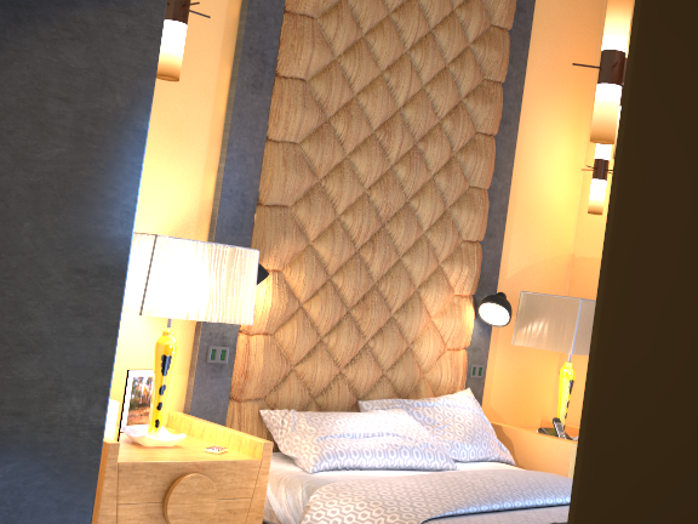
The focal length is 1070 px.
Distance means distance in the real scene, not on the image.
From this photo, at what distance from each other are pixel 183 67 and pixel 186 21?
2.70ft

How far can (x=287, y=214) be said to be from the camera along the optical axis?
493cm

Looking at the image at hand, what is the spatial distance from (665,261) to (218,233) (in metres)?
4.30

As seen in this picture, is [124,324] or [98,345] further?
[124,324]

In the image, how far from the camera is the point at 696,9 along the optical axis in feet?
1.65

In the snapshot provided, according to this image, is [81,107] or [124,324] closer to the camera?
[81,107]

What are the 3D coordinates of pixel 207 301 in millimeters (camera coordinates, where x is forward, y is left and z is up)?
(4092, 529, -148)

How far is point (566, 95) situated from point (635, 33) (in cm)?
597

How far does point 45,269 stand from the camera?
9.70ft

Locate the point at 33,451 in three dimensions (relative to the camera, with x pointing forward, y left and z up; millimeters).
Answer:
(2976, 851, -513)

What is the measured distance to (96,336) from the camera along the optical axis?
307 centimetres

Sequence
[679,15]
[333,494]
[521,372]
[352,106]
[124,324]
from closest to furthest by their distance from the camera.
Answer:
[679,15] → [333,494] → [124,324] → [352,106] → [521,372]

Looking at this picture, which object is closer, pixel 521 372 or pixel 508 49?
pixel 508 49

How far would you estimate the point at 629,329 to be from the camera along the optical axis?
0.51 m

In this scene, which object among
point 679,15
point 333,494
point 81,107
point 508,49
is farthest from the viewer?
point 508,49

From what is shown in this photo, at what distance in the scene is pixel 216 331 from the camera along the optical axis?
476cm

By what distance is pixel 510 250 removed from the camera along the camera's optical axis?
6.09m

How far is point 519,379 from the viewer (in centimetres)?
623

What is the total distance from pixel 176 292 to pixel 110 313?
909mm

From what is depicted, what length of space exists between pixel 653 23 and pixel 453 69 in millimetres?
5141

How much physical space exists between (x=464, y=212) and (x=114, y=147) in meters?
2.91

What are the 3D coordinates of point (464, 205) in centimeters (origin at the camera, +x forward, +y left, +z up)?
(568, -62, 30)

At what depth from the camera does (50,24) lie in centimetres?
291
